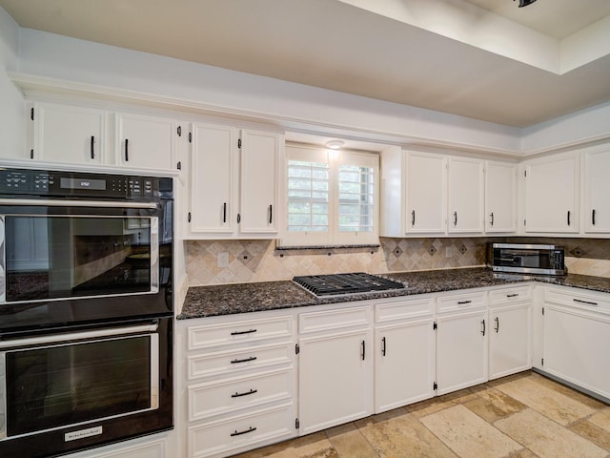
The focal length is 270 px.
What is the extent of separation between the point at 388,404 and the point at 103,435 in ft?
5.93

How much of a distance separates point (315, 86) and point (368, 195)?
116 cm

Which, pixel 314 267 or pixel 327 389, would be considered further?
pixel 314 267

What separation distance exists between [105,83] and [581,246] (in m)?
4.48

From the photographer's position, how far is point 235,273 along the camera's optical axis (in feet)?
7.71

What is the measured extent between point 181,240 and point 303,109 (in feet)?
4.68

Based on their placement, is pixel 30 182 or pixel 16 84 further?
pixel 16 84

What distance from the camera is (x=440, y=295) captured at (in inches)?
88.6

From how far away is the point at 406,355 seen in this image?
2125 mm

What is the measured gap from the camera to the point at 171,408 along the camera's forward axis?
149cm

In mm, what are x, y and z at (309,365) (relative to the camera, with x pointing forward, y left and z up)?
(1842, -29, -916)

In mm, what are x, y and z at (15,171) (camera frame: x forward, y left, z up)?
(1230, 1295, 258)

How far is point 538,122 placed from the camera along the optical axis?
10.2 feet

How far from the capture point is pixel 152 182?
1.45 meters

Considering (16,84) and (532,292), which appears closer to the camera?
(16,84)

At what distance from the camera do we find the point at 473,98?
2529mm

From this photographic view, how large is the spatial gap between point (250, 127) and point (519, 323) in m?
3.01

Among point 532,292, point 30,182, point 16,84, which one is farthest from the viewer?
point 532,292

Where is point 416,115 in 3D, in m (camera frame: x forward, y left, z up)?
(2.72, -1.10, 1.12)

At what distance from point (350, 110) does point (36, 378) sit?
268cm

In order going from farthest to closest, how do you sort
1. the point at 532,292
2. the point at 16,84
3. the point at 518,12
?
the point at 532,292 → the point at 518,12 → the point at 16,84

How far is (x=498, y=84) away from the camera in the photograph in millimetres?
2268

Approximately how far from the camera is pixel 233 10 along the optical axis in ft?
5.00
